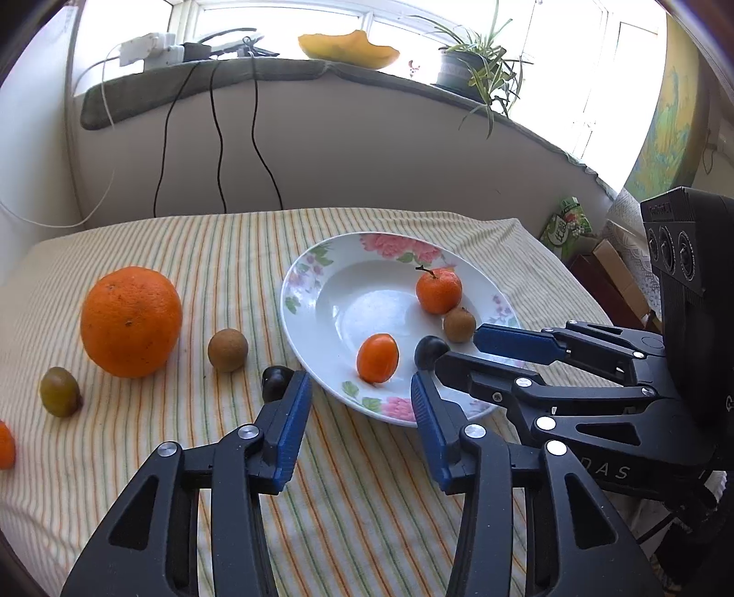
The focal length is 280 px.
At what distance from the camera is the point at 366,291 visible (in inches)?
8.86

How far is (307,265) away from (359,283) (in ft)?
0.153

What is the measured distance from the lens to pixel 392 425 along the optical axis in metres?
0.152

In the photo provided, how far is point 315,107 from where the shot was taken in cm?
35.3

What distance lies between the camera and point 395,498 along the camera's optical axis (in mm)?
122

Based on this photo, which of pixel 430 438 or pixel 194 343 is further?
pixel 194 343

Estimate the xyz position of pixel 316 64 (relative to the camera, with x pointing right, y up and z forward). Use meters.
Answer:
(-0.066, 0.356, 0.300)

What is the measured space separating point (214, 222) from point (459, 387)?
0.281 metres

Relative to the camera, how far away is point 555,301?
29.5 cm

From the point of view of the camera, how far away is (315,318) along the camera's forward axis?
0.179 metres

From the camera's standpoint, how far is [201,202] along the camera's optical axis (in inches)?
15.09

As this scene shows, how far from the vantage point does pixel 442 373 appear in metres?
0.135

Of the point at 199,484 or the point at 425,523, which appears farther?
the point at 425,523

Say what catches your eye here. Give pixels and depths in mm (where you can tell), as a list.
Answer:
- kumquat [377,358]: 152 mm
- striped cloth [357,481]: 125 mm
- greenish fruit [58,391]

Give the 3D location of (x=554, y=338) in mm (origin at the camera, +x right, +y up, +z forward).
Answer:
(110, -19, 132)

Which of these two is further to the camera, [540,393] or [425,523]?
[425,523]

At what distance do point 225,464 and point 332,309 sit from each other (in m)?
0.143

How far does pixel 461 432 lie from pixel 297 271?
15.1 centimetres
